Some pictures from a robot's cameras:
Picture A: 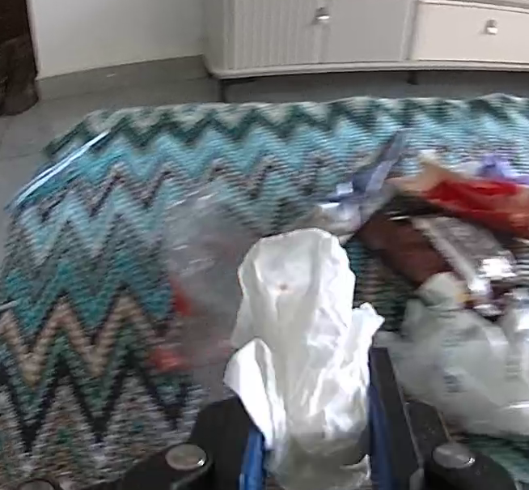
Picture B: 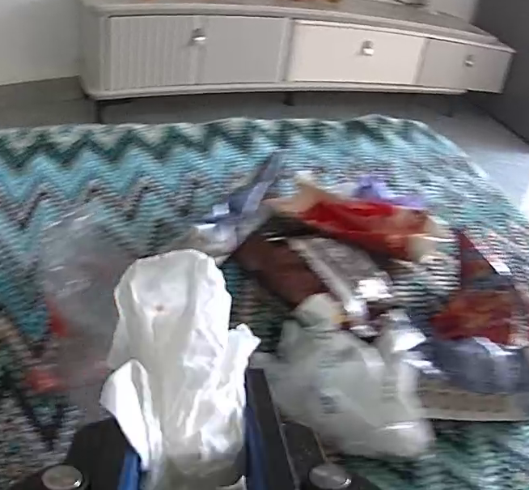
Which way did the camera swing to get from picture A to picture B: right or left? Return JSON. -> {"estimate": "right"}
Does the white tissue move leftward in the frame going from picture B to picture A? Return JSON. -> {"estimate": "no"}
